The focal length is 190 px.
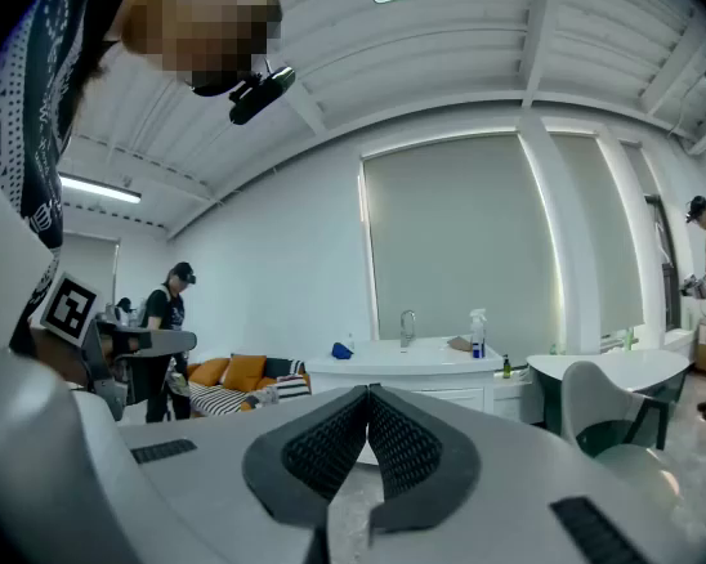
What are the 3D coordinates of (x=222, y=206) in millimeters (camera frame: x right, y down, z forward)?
(-1823, -1050, 2357)

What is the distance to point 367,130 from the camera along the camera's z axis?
1612 millimetres

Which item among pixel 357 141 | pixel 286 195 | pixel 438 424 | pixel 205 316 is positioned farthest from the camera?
pixel 205 316

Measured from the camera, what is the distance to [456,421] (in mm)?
59

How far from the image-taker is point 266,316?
1.822m

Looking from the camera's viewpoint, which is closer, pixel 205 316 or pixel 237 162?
pixel 237 162

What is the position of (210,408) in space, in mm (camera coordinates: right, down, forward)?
(-1096, 935, 1121)

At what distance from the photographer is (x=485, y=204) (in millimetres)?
1319

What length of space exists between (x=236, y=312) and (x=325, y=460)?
2.356 m

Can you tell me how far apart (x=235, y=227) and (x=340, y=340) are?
1.902 metres

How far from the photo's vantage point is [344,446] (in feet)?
0.245

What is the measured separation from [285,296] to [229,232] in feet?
4.187

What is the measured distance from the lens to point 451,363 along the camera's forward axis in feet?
2.440

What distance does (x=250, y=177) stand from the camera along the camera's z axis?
2.014m

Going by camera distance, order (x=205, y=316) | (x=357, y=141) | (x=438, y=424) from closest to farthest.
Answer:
(x=438, y=424)
(x=357, y=141)
(x=205, y=316)

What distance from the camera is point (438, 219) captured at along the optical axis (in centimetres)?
145.3

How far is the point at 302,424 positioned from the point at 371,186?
1912 mm

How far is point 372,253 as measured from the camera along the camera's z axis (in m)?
1.640

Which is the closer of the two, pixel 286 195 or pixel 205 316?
pixel 286 195

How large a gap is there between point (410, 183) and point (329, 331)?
1.462 meters

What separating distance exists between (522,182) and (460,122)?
2.480 feet

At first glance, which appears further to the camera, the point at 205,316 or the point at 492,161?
the point at 205,316

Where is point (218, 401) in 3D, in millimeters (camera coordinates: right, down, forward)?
(-1112, 944, 1249)
